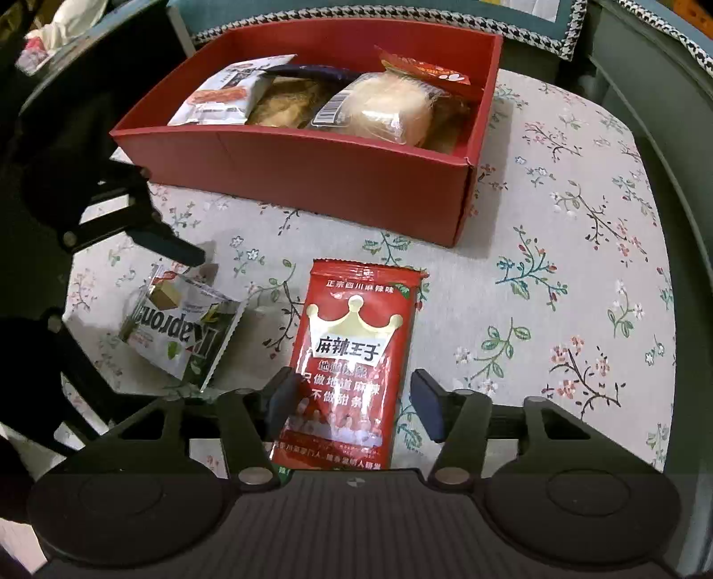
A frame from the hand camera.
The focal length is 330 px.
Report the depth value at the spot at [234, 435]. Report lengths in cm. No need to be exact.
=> The range from the camera to the spot at [234, 435] is 7 centimetres.
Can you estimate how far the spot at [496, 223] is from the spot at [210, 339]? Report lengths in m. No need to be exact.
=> A straight line from the spot at [210, 339] to the spot at [496, 223] would be 0.18 metres long.
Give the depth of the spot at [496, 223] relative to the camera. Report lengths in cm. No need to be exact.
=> Along the camera's viewing axis, the spot at [496, 223] is 19 centimetres out.
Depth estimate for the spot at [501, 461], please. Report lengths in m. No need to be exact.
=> The camera sees the spot at [501, 461] at a depth of 0.14 metres.
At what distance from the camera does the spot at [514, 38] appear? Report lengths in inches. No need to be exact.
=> From the lens, the spot at [514, 38] is about 14 inches away.
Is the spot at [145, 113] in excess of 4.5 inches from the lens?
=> yes
